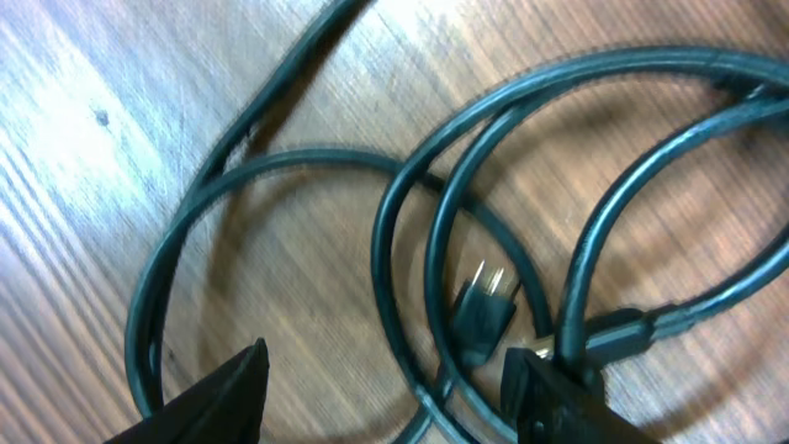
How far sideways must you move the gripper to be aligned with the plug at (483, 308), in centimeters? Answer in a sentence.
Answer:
The left-right offset of the plug at (483, 308) with respect to the end effector is 2.6 cm to the right.
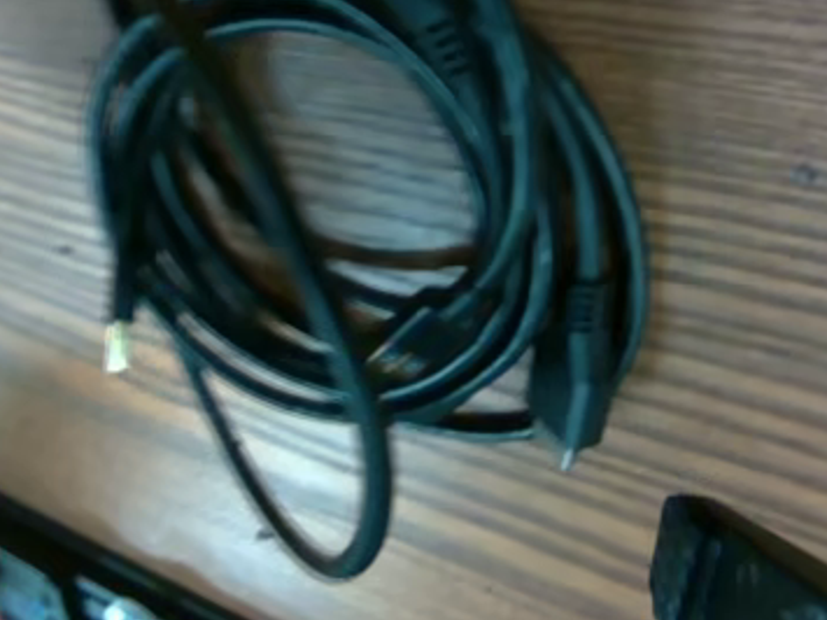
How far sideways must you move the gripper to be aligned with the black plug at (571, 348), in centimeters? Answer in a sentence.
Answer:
The left-right offset of the black plug at (571, 348) with respect to the end effector is 5.0 cm to the right.
